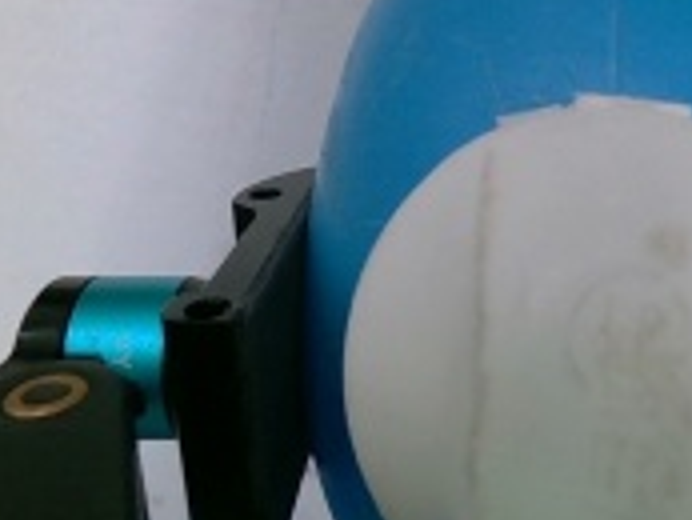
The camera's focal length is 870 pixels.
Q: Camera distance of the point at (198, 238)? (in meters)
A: 0.345 meters, roughly.
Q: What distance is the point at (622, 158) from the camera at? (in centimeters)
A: Roughly 6.0 centimeters from the viewpoint.
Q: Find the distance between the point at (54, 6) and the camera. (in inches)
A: Around 13.8 inches.
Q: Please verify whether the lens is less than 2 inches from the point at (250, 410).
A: no
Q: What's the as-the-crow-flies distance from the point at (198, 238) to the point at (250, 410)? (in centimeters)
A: About 26.9 centimeters apart.
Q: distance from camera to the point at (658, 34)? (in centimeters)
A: The depth is 7.6 centimeters.
